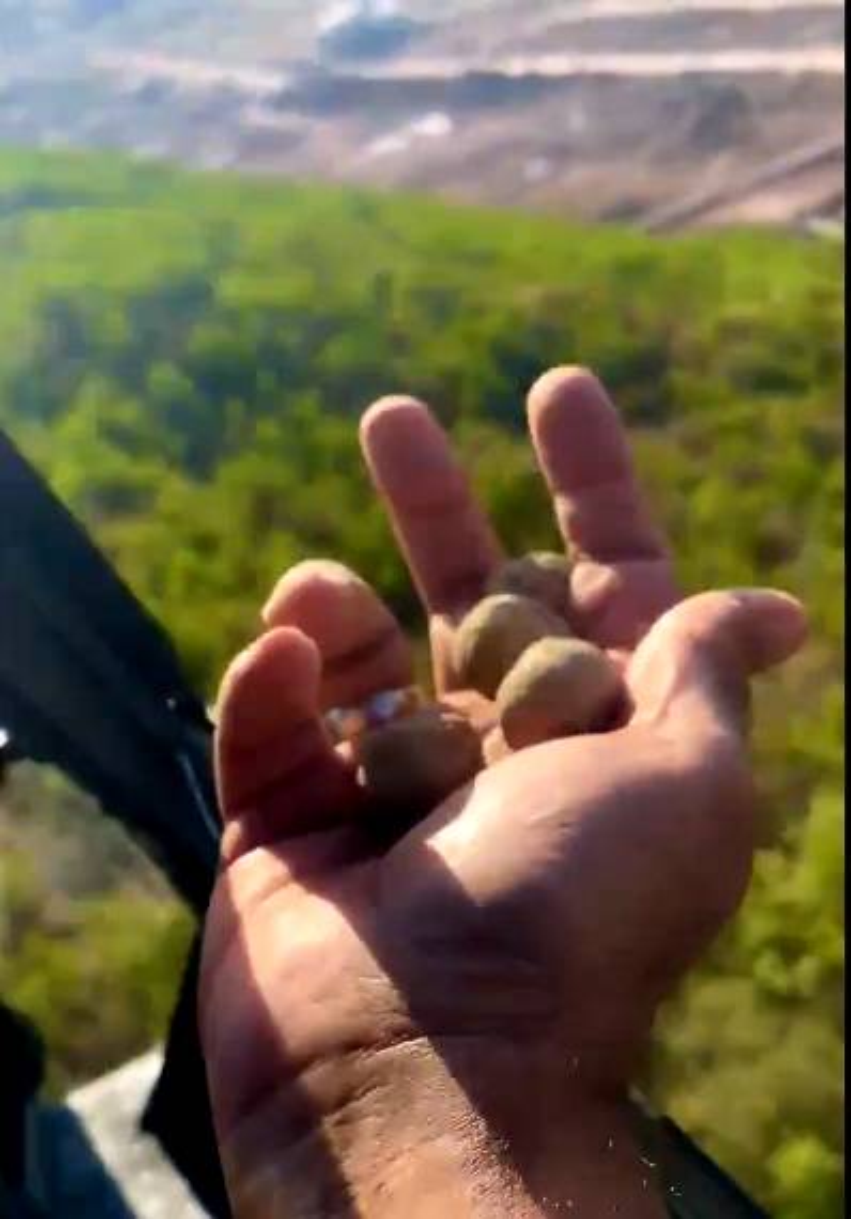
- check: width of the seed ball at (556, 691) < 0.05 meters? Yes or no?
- yes
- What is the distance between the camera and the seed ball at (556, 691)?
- about 51.9 centimeters
